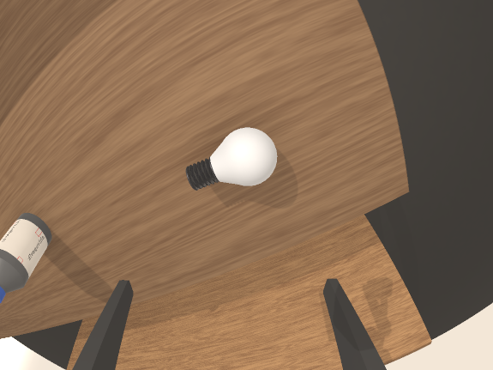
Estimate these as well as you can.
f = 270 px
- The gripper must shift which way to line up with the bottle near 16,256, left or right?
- Easy: left.
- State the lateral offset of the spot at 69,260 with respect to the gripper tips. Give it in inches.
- Just about 9.8 in to the left.
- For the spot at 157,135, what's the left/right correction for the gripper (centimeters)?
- I'd say 7.0 cm to the left.
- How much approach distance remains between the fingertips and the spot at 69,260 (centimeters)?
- Still 18.1 cm.
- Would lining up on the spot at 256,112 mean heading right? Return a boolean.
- True
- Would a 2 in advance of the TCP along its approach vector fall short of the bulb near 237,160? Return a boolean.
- True
